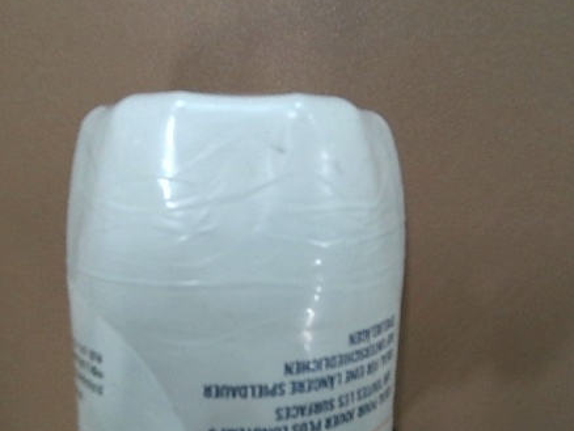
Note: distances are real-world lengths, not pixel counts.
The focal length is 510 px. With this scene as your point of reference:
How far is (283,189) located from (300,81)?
6.6 cm

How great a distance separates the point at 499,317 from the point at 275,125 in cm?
10.1

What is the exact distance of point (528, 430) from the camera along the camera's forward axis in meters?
0.158

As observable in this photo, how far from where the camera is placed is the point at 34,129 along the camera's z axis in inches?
6.46

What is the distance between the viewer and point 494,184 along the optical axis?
0.490 feet

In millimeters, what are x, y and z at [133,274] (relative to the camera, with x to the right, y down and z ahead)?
(-29, 11, 94)

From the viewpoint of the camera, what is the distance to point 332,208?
99 mm

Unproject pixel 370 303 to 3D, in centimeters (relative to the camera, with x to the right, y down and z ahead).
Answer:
(1.7, 1.8, 10.3)

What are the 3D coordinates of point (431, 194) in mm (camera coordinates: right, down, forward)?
(43, -6, 152)

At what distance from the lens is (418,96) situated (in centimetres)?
14.9

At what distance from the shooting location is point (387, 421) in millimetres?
111

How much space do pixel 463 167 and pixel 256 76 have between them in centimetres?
6.7

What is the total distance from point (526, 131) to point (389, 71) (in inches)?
1.68

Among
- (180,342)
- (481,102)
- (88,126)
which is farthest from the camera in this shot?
(481,102)

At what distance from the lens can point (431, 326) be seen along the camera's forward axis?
0.516 ft

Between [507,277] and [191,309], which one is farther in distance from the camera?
[507,277]

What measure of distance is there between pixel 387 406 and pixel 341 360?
0.072 feet

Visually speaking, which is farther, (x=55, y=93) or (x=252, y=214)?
(x=55, y=93)

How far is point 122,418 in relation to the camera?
95 millimetres

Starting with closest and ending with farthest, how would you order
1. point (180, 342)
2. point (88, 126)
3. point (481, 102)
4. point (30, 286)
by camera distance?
1. point (180, 342)
2. point (88, 126)
3. point (481, 102)
4. point (30, 286)

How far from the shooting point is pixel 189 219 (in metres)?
0.094

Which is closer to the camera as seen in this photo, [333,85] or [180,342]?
[180,342]

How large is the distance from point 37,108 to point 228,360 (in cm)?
11.6
